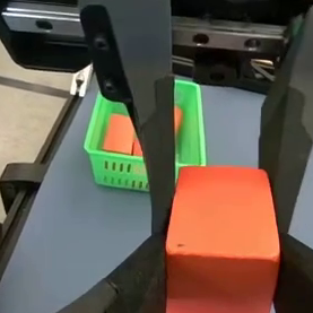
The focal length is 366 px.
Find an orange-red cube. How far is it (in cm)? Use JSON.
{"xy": [223, 231], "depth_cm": 9.3}
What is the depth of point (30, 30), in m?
0.14
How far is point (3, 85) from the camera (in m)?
1.75
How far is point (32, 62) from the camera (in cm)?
15.4
